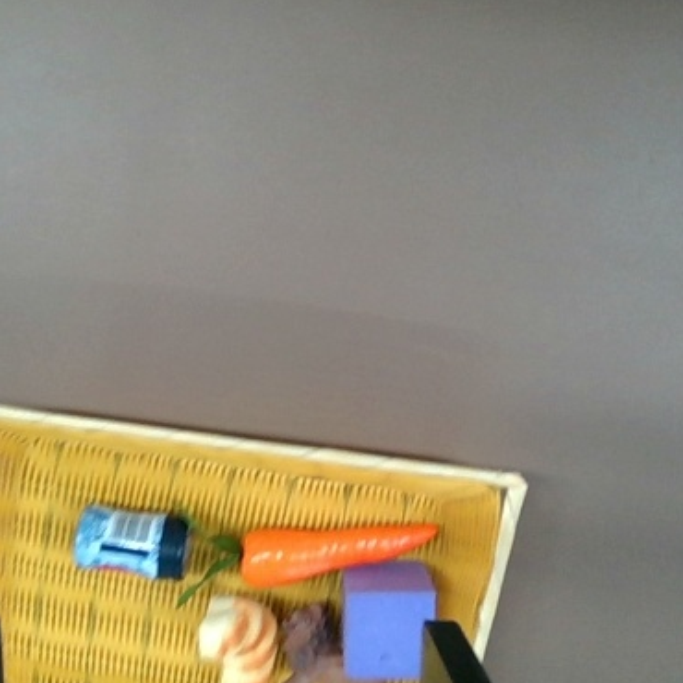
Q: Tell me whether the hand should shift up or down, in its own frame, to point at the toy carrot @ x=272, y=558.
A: down
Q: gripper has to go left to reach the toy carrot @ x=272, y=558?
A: nope
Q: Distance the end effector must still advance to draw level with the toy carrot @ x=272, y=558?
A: 32.4 cm
